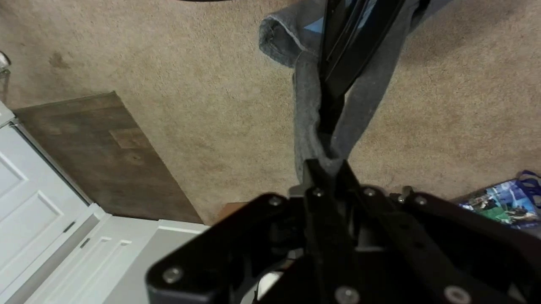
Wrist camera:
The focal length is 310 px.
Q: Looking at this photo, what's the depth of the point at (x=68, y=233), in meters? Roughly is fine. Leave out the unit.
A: 2.6
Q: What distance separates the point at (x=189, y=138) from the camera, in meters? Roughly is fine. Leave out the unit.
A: 1.8
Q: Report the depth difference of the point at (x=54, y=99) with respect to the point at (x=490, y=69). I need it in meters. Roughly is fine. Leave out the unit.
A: 1.0
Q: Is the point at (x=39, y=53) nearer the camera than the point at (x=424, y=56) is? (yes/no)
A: No
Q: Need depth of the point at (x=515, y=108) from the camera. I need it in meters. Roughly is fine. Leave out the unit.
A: 1.0
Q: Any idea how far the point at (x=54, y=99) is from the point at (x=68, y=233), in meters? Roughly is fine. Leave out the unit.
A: 1.3
